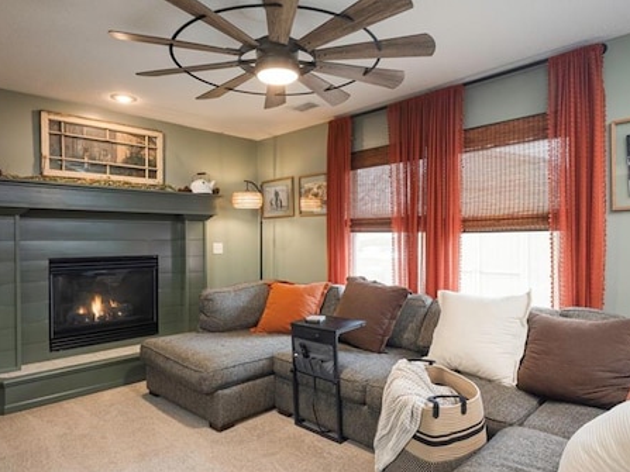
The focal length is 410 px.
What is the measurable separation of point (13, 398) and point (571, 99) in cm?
450

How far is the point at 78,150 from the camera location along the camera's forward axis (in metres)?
3.73

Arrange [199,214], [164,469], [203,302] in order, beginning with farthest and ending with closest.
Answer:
[199,214] → [203,302] → [164,469]

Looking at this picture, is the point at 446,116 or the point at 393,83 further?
the point at 446,116

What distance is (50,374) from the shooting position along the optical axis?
10.7 ft

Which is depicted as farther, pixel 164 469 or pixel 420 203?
pixel 420 203

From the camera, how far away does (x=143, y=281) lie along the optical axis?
13.8 feet

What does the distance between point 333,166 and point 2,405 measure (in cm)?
339

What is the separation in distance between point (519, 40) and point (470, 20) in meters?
0.46

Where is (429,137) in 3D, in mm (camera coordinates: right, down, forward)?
(948, -818, 3468)

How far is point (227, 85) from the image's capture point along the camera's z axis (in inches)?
93.4

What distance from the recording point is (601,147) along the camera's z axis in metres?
2.62

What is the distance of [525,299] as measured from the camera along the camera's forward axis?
2514mm

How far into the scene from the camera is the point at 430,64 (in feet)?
9.75

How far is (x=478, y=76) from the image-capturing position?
3181 millimetres

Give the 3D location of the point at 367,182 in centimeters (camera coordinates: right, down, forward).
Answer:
(50, -51, 401)

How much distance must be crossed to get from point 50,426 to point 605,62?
4.41 meters

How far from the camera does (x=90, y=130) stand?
3.81m

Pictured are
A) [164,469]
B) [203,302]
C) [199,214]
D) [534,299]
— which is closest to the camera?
[164,469]

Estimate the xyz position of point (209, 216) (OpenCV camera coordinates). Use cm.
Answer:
(-115, -21, 448)

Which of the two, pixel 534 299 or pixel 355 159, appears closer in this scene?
pixel 534 299

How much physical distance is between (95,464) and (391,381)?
1787mm

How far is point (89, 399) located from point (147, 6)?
2.96 meters
